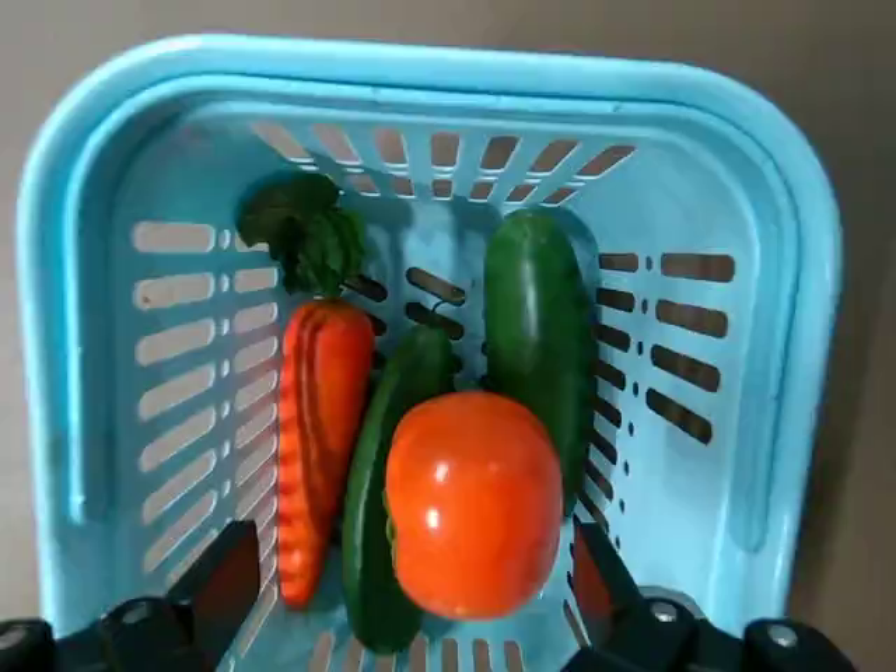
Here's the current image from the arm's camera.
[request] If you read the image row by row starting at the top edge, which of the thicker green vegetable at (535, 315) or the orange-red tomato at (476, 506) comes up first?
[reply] The thicker green vegetable
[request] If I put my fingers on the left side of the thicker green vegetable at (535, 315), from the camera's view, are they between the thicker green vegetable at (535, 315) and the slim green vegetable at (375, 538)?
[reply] Yes
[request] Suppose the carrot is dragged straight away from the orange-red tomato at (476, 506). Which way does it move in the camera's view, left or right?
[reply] Left
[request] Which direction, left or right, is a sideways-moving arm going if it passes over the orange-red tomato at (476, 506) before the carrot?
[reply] Left
